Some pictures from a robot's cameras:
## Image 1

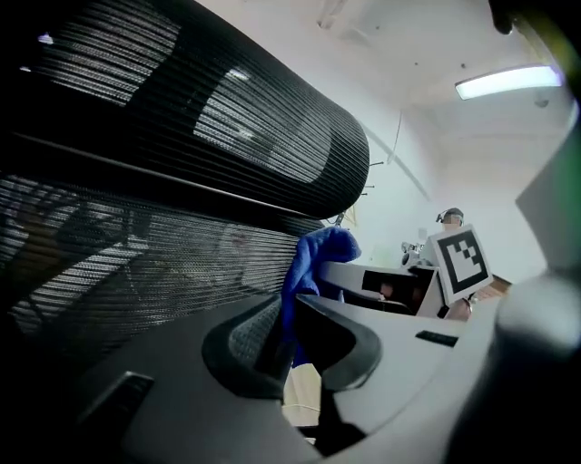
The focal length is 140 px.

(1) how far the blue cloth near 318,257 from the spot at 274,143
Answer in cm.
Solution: 12.6
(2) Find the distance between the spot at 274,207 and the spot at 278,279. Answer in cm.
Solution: 10.9
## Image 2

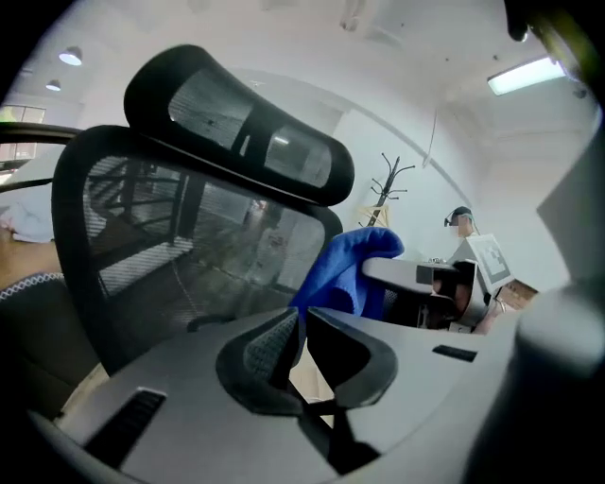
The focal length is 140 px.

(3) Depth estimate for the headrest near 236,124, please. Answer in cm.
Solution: 16.0
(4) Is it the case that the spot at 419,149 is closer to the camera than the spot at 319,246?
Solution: no
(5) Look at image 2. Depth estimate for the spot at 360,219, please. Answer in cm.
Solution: 133.3
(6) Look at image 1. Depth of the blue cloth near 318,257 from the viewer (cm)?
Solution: 15.8
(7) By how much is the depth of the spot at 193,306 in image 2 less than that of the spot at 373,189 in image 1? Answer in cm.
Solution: 119.0
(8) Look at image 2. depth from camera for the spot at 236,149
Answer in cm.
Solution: 17.1
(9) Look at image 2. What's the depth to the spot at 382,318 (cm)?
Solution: 13.7
